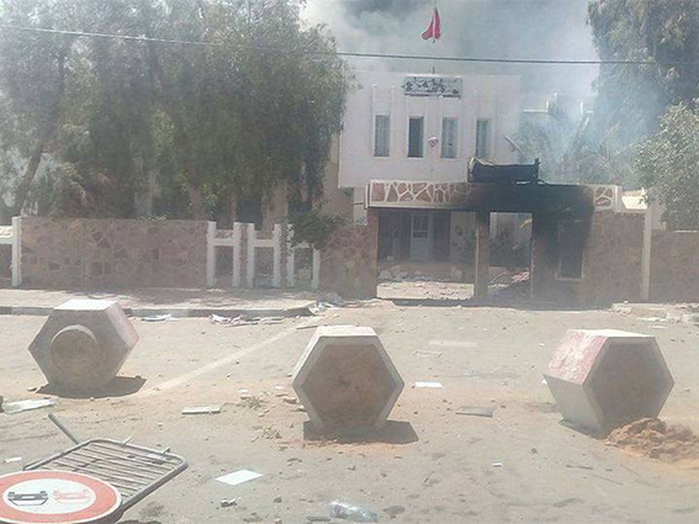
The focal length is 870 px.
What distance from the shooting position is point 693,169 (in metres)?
18.6

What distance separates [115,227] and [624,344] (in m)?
17.1

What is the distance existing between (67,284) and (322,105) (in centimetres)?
879

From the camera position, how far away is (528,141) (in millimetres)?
37697

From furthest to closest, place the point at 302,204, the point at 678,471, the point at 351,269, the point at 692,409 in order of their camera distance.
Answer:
the point at 302,204 > the point at 351,269 > the point at 692,409 > the point at 678,471

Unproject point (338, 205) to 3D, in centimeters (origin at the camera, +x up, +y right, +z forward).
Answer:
(237, -46, 3638)

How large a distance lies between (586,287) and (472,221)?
13.9 meters

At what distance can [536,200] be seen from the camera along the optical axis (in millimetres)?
22767

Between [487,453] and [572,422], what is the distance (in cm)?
136

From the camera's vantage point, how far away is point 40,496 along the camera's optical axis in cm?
459

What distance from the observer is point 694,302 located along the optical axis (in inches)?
847

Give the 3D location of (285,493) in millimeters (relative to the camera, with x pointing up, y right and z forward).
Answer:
(-1544, -427, 5810)

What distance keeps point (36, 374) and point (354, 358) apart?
4986 mm

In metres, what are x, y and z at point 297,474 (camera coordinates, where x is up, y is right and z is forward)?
(-1.51, -0.37, 6.23)

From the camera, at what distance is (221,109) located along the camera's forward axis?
23.5 metres

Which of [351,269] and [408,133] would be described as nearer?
[351,269]

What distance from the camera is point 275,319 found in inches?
666

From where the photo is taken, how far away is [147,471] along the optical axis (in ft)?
18.9

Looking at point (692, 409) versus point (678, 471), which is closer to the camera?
point (678, 471)

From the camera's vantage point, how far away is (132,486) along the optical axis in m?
5.39

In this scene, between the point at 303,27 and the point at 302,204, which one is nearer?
the point at 303,27

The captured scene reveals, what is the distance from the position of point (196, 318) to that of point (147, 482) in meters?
11.8

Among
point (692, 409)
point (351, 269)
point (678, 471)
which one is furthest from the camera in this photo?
point (351, 269)
